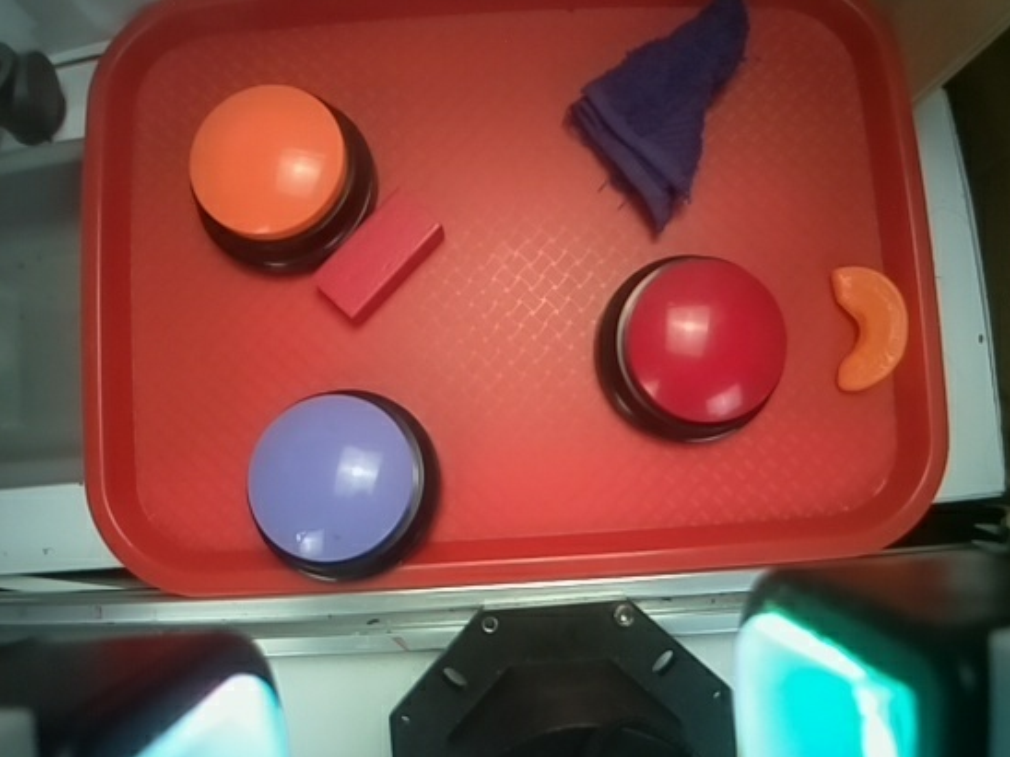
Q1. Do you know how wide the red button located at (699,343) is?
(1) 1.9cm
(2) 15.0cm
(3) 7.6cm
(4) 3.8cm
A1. (3)

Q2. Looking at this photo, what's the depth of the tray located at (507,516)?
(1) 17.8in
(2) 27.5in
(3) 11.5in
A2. (3)

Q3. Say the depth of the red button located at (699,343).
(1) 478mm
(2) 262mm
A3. (2)

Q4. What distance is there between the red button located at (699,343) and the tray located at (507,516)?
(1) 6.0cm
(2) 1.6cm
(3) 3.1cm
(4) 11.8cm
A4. (4)

